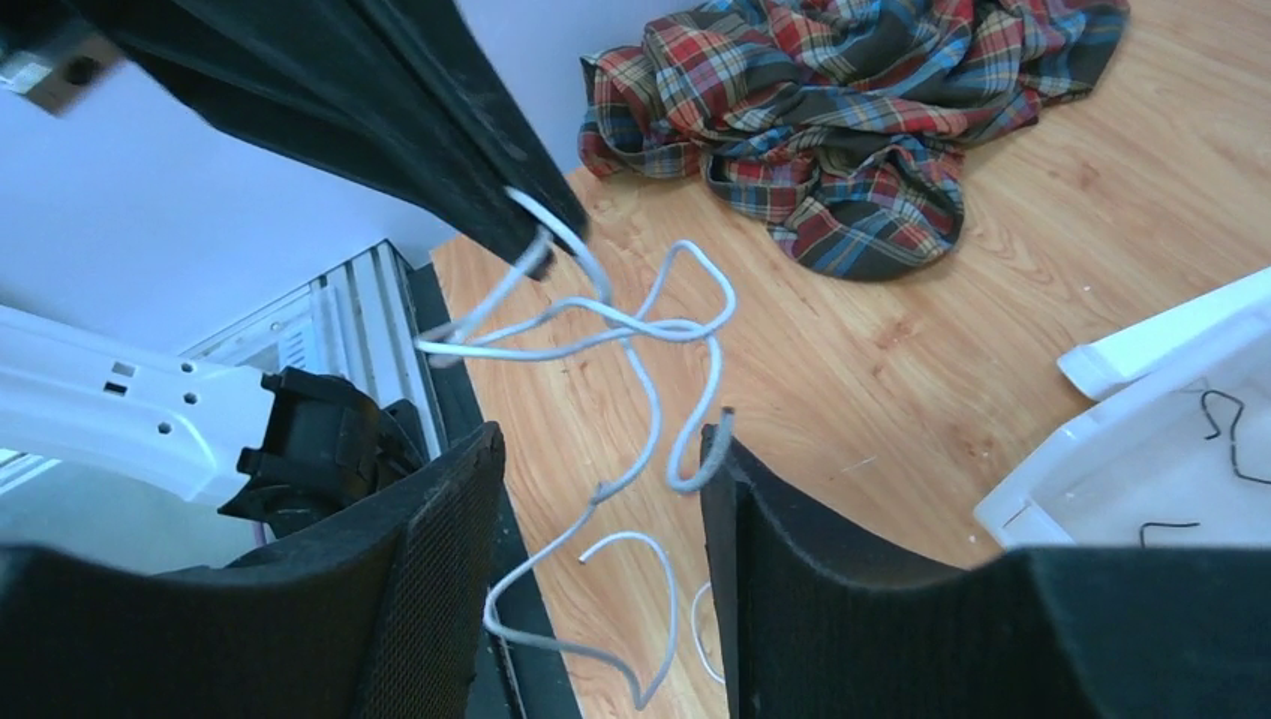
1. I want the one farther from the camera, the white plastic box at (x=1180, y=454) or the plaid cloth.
The plaid cloth
